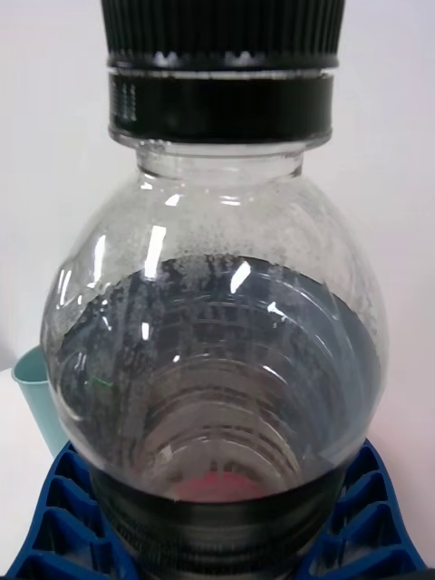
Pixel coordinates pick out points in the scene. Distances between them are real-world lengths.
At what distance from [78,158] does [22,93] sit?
4.91 inches

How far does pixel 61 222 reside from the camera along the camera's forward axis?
2.048ft

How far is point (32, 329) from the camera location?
83.5 centimetres

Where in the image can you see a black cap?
(223, 27)

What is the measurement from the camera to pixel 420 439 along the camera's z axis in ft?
1.660

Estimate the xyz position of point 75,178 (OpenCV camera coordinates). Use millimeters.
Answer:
(-225, -186, 579)

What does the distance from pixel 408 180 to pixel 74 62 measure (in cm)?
48.7

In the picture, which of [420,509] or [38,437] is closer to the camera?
[420,509]

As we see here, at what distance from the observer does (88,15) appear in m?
0.481

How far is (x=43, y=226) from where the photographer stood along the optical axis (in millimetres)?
634

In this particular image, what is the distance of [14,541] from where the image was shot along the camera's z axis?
1.655 ft

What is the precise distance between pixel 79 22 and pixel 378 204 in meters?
0.476

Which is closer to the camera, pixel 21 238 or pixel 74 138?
pixel 74 138

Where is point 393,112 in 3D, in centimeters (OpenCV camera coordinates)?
(21.8, -21.8, 42.7)

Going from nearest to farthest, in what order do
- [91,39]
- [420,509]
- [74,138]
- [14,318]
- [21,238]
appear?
[420,509] < [91,39] < [74,138] < [21,238] < [14,318]

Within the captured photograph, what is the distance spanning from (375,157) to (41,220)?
545 mm

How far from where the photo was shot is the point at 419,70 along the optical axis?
16.08 inches

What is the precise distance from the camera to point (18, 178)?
0.613 meters
